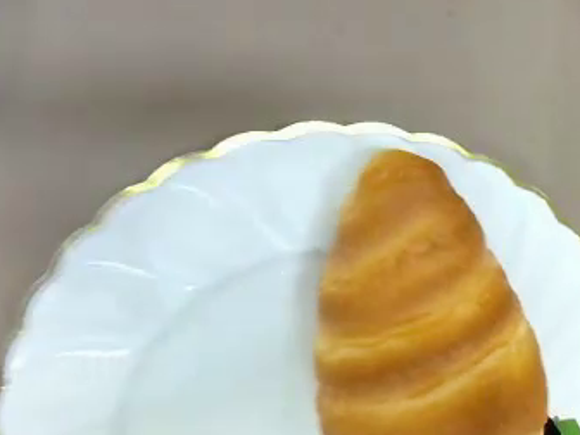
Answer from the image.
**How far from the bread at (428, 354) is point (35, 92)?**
It's about 13.8 cm.

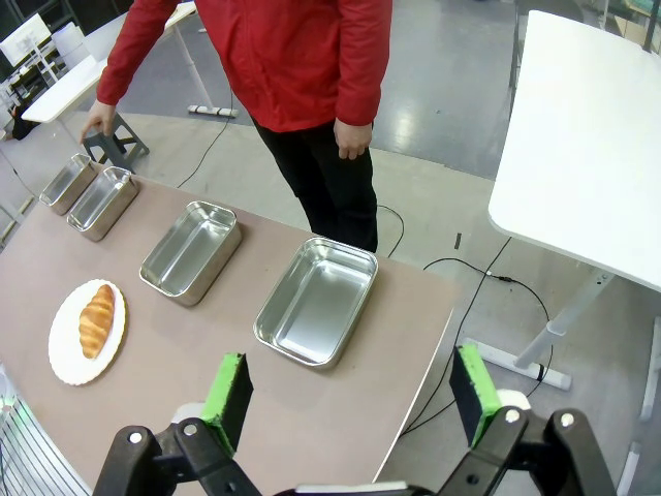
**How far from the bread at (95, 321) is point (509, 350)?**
It's about 135.6 cm.

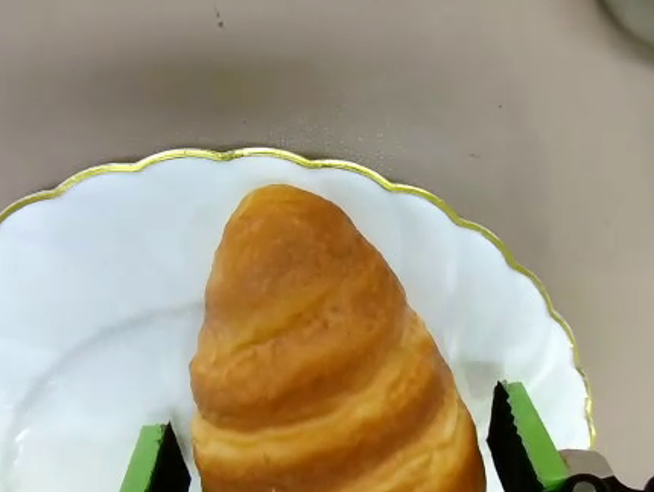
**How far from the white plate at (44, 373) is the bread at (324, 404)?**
It's about 7.5 cm.

